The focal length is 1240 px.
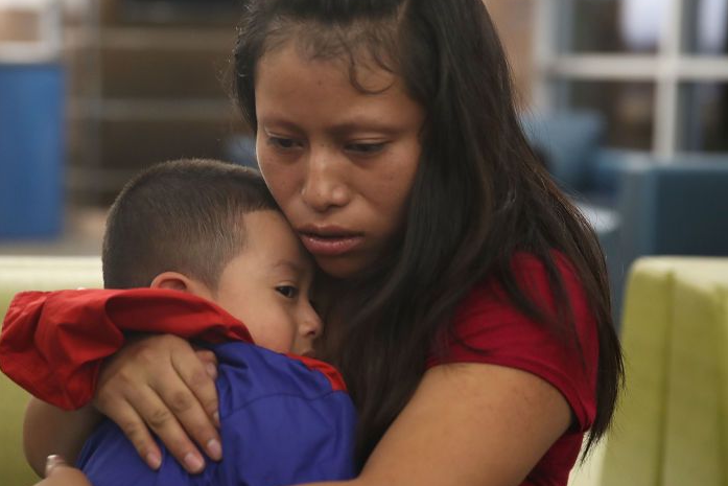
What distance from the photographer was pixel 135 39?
854cm

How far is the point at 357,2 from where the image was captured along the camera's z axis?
100 cm

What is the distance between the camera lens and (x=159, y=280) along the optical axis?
1049 mm

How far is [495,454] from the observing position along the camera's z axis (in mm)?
900

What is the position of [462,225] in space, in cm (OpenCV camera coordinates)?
(8, -1, 100)

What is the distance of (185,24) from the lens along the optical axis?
28.5 feet

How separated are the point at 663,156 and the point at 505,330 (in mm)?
6330

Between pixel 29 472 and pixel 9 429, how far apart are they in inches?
2.2

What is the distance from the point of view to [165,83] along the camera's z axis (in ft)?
28.2

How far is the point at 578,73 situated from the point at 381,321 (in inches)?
289

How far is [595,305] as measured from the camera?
1.00 metres

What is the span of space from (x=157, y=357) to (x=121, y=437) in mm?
76

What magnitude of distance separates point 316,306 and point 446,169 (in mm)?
194

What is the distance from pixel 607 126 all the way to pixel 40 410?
6967mm

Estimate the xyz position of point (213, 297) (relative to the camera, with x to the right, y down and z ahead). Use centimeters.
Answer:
(-13, 5, 107)

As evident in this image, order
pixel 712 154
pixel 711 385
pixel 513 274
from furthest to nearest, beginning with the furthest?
pixel 712 154, pixel 711 385, pixel 513 274

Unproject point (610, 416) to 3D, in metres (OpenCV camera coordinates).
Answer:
(0.22, 0.16, 1.12)

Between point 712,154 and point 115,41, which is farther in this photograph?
point 115,41

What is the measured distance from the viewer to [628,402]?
1791 millimetres

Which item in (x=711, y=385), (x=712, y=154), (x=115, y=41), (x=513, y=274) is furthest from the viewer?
(x=115, y=41)

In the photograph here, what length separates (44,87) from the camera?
723cm

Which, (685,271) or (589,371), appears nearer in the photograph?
(589,371)

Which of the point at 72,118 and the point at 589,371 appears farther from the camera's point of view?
the point at 72,118
